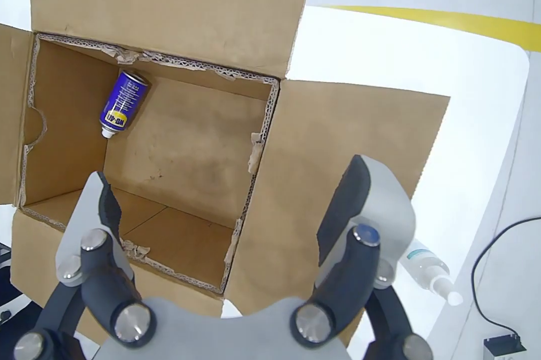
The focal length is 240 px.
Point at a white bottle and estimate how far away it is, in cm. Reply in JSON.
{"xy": [425, 264], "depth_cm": 26.8}
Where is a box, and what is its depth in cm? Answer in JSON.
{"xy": [200, 164], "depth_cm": 39.2}
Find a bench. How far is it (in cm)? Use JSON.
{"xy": [486, 125], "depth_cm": 32.1}
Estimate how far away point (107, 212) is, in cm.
9.6
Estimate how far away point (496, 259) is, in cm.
83.4
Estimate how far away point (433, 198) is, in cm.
34.4
